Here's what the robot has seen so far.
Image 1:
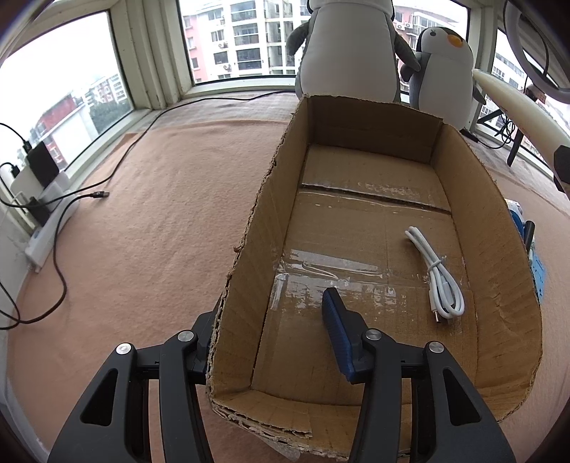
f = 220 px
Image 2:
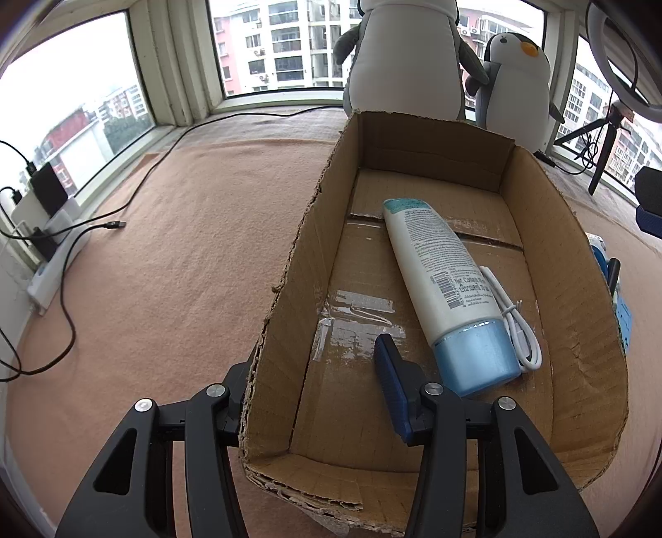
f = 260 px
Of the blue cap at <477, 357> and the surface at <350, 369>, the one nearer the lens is the blue cap at <477, 357>.
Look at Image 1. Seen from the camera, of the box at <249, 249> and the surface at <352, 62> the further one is the surface at <352, 62>.
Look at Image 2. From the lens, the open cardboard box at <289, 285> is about 8.9 cm away.
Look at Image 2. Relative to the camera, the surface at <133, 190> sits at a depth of 26.3 cm.
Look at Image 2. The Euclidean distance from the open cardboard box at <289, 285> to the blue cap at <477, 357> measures 8.4 cm.
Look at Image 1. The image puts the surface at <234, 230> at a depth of 17.1 cm.
